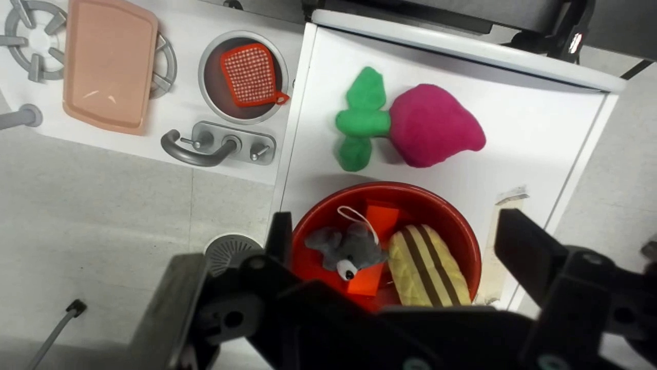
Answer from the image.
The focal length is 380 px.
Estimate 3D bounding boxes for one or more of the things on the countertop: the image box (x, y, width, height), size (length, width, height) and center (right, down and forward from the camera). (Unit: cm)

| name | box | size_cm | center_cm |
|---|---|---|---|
| pink plush beet | [389, 84, 97, 84] | [6.0, 5.5, 4.6] | [7.7, -4.9, 29.2] |

